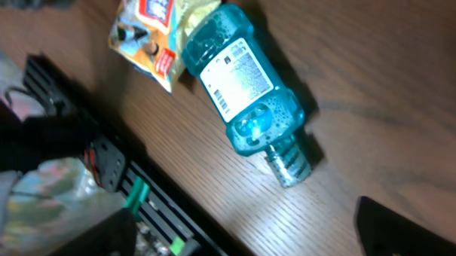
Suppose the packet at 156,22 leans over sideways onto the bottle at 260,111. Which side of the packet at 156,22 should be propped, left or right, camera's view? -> right
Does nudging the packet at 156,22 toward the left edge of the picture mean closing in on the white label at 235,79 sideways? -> no
